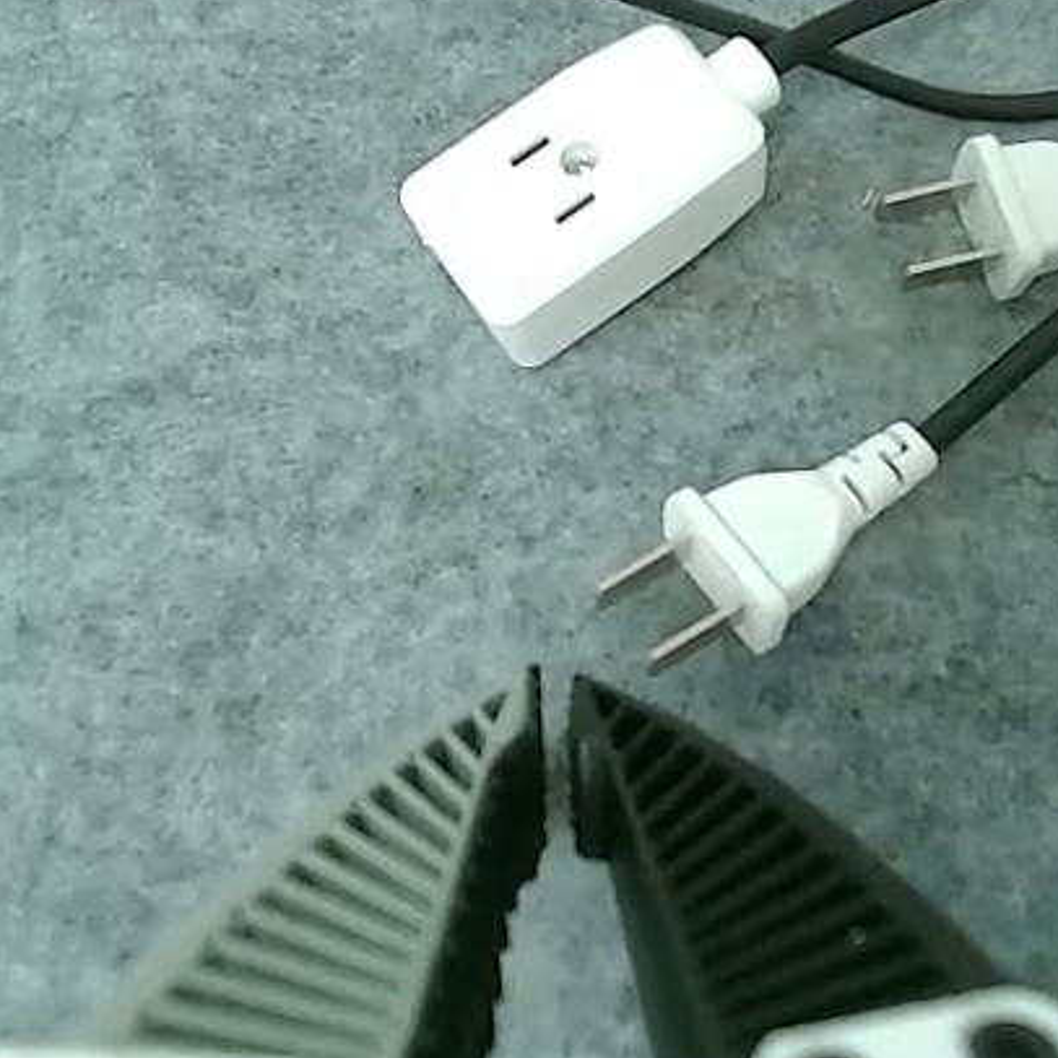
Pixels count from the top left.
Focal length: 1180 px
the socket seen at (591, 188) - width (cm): 2.9
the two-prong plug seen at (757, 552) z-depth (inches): 5.6
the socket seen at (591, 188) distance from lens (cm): 15.0
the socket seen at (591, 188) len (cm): 5.0
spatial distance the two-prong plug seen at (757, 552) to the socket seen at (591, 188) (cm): 5.1
